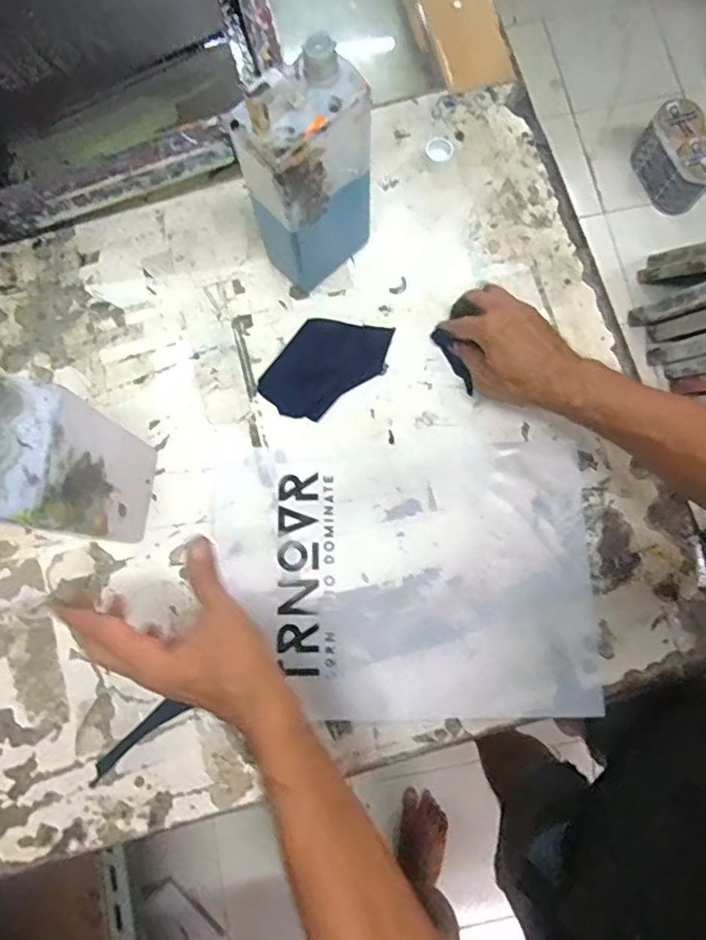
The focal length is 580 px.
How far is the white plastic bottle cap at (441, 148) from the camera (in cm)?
60.9
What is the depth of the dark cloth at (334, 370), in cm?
57.5
